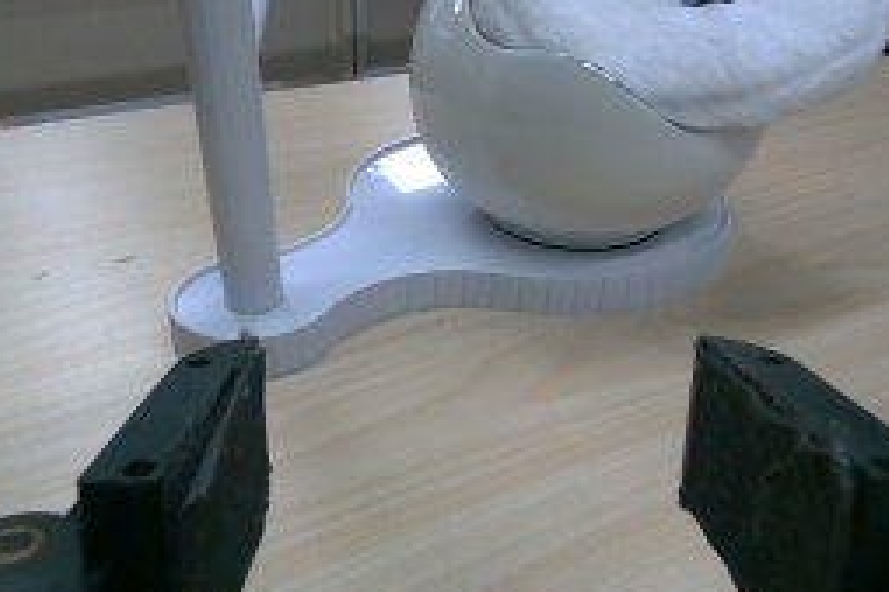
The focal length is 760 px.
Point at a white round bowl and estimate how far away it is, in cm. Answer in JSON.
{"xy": [582, 169], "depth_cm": 24.9}
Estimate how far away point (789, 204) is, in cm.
36.4
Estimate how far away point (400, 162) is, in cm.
37.0
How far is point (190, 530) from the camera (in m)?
0.07
